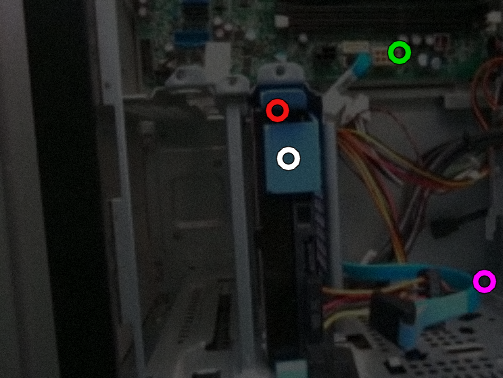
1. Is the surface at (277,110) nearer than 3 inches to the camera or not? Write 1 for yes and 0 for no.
0
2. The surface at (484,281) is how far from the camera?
13.3 inches
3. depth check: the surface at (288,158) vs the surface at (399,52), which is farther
the surface at (399,52)
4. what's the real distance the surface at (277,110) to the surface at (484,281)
9.7 inches
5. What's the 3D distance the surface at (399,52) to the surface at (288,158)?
6.7 inches
